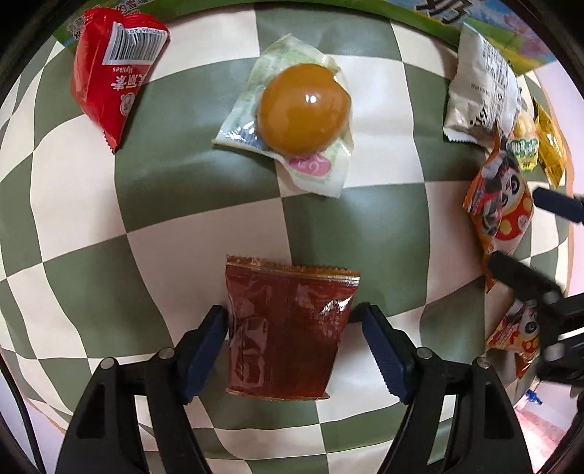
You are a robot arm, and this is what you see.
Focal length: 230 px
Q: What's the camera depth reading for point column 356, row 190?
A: 4.3 in
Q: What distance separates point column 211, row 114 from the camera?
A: 3.5 in
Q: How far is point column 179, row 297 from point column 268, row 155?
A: 3.4 in
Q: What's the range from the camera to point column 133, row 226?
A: 3.8 in
